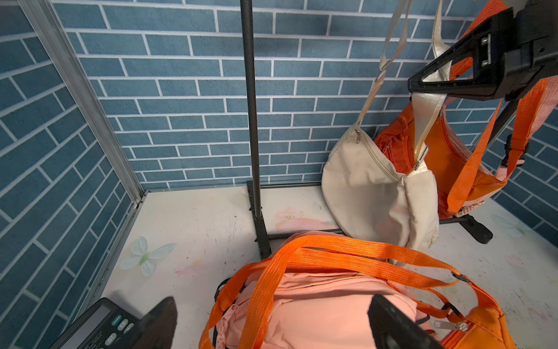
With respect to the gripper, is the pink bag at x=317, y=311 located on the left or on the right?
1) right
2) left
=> 1) right
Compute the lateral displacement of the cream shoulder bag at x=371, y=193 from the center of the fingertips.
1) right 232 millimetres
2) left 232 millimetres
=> 1) right 232 millimetres
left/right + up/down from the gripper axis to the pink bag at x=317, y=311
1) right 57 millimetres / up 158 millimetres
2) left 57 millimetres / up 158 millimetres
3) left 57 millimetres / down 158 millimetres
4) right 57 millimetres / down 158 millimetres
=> 4) right 57 millimetres / down 158 millimetres
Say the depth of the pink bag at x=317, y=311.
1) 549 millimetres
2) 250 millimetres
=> 2) 250 millimetres
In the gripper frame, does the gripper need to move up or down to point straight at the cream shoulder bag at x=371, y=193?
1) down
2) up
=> 1) down
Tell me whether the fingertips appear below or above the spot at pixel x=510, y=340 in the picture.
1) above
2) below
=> 1) above
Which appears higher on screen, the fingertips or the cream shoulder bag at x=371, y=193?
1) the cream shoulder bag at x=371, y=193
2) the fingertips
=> 1) the cream shoulder bag at x=371, y=193
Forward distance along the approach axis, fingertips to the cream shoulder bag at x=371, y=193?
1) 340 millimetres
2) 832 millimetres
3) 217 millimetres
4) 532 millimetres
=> 1) 340 millimetres
